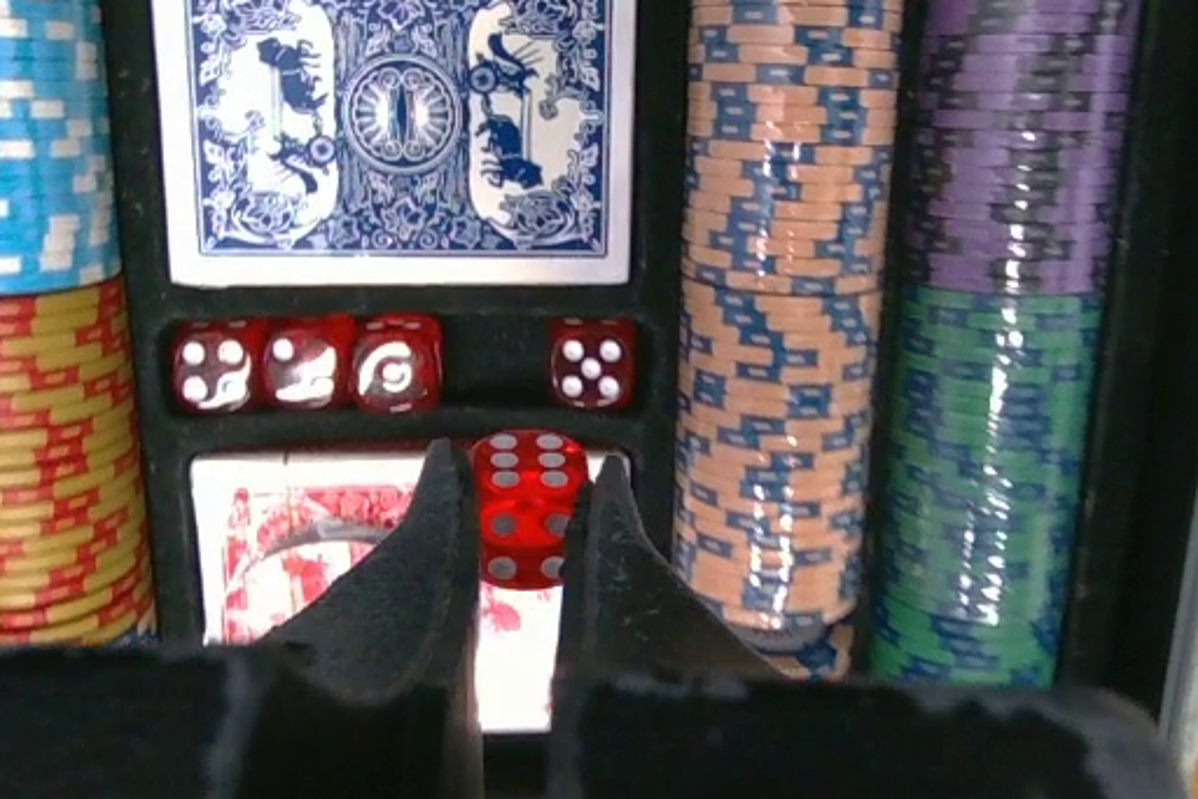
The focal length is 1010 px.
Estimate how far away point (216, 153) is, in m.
0.191
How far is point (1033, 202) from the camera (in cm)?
18.4
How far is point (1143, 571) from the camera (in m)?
0.208
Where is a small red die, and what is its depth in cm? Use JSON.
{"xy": [218, 346], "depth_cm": 20.2}
